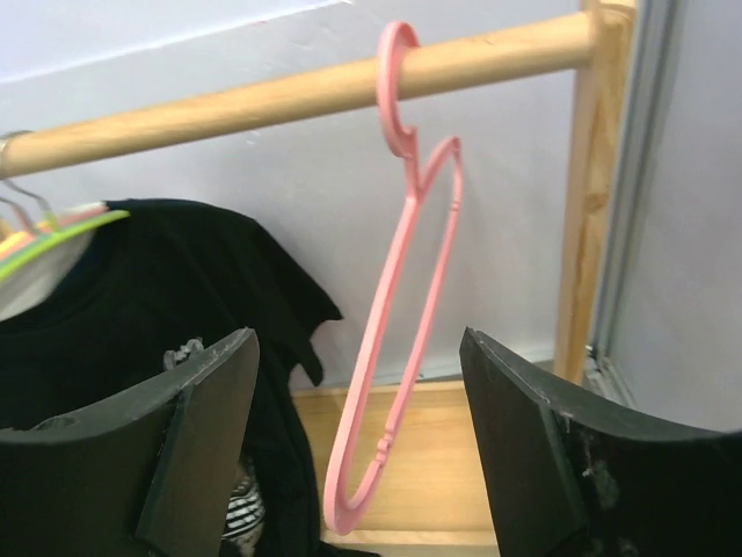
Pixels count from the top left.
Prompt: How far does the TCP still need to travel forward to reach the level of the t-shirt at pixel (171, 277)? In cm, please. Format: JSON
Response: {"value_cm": 21.1}

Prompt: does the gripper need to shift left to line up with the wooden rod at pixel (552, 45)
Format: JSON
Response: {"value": false}

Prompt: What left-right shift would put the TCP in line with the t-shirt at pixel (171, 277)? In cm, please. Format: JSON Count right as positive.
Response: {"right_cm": -19.0}

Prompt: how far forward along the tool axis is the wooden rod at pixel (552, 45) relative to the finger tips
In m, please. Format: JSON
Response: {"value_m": 0.178}

